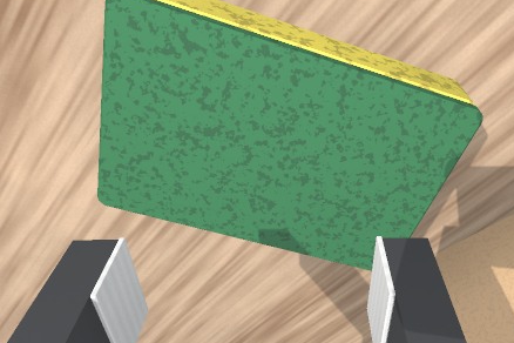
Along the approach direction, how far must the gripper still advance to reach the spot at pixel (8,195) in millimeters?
Approx. 87 millimeters.
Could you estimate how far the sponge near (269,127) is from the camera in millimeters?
Approx. 132 millimeters.
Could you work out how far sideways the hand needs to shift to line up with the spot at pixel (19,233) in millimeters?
Left: 121 millimeters.
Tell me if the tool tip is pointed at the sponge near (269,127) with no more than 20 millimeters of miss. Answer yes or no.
Yes.
